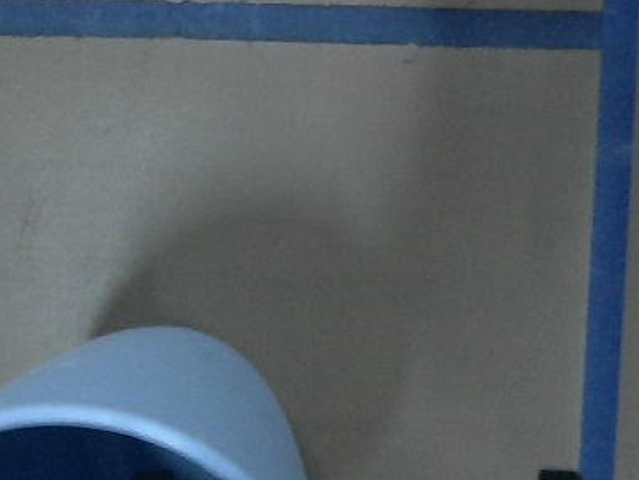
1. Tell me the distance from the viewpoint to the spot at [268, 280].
Approximately 21.3 centimeters
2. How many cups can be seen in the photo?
There is one cup.
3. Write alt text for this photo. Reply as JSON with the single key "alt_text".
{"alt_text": "A pale blue cup at the lower left of a plain greyish-brown surface, with blue tape along the top and right."}
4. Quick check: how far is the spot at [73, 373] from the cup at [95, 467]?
Approximately 8.3 centimeters
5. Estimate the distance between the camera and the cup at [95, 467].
Approximately 21.1 centimeters
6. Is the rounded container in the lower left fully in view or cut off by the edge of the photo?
Partly cut off
